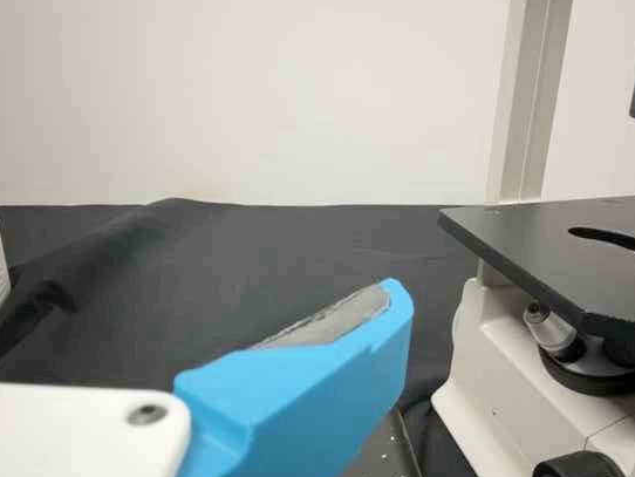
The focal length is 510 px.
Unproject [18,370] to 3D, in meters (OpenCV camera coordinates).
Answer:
(-0.298, 0.132, 0.528)

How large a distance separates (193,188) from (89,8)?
40.5 centimetres

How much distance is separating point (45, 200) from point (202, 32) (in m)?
0.538

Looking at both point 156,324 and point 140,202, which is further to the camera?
point 140,202

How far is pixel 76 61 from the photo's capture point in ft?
3.511

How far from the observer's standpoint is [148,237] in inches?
35.73

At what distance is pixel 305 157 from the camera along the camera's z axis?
1106mm

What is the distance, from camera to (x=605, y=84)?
0.986m

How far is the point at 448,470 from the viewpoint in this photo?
412 millimetres

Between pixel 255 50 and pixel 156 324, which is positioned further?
pixel 255 50

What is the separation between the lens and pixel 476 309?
17.06 inches

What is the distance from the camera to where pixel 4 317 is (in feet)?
1.918

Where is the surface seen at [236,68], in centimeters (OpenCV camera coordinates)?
(-16.7, -35.0, 105.0)

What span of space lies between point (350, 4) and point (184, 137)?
1.456ft

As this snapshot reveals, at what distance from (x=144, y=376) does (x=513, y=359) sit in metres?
0.368

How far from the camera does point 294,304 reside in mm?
690

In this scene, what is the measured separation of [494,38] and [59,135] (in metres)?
0.937

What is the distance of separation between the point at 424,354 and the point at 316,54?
68.9 cm

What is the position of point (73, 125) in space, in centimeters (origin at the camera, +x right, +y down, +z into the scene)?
(-52.6, -24.3, 112.3)

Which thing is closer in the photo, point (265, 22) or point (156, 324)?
point (156, 324)

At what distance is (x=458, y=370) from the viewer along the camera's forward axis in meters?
0.466
